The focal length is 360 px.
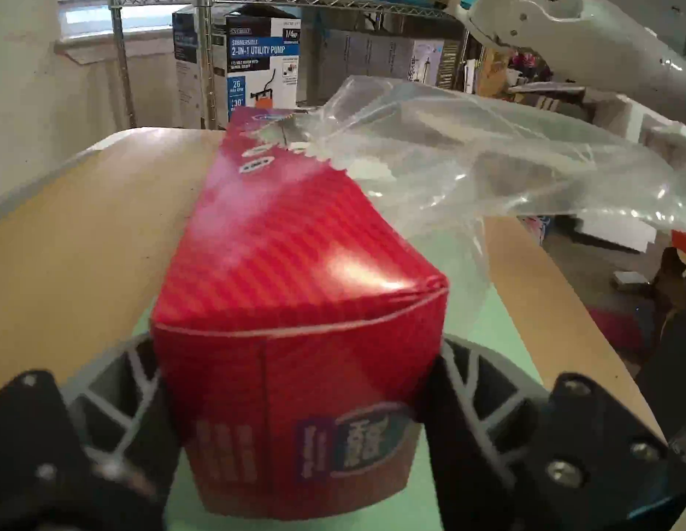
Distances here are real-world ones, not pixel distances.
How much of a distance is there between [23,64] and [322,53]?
1.114 meters

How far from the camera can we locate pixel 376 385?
0.083 meters

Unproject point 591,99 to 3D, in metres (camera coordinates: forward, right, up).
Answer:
(1.744, 1.350, 0.861)

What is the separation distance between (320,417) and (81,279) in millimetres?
220

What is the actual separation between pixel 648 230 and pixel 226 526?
103.32 inches

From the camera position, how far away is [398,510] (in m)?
0.135

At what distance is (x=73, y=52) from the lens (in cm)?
74.8

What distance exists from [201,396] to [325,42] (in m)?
1.620

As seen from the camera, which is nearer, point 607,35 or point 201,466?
point 201,466

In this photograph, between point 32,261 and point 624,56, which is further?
point 624,56

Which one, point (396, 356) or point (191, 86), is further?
point (191, 86)

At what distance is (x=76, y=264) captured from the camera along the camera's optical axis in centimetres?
22.8

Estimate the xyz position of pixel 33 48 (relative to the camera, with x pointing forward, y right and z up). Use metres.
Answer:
(0.668, -0.773, 0.537)

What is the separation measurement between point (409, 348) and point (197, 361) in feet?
0.153

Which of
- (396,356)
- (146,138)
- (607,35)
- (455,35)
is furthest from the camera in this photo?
(455,35)

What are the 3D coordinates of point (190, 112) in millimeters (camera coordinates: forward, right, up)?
(852, -394, 398)

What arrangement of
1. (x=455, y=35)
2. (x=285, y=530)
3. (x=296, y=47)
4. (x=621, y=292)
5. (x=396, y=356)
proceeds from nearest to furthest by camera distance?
(x=396, y=356), (x=285, y=530), (x=296, y=47), (x=455, y=35), (x=621, y=292)

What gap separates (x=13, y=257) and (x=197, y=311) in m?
0.264

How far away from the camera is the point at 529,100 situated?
1992 mm

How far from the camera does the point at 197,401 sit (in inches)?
2.99

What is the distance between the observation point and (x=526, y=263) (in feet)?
0.887

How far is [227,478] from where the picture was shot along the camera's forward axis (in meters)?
0.086

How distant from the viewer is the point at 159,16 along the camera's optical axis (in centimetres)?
89.8
